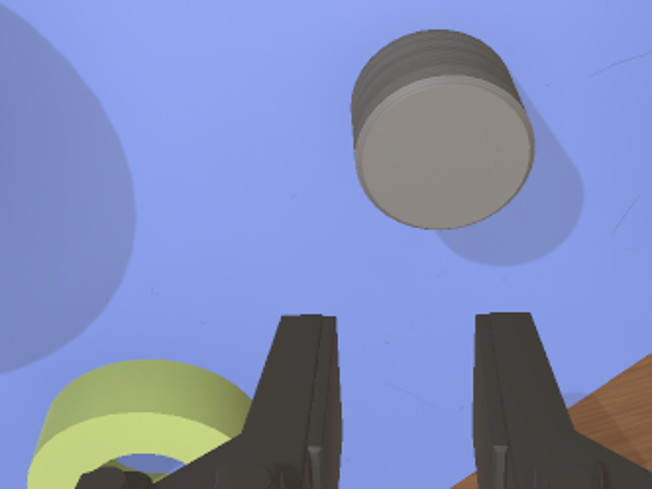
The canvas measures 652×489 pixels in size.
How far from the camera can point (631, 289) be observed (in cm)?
23.5

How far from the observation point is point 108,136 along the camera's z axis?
0.204 m

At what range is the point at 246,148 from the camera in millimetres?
206

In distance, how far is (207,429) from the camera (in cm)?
23.6

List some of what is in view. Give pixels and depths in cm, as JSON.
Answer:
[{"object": "cylinder", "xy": [440, 130], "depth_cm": 17.5}]

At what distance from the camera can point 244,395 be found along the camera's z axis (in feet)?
0.834
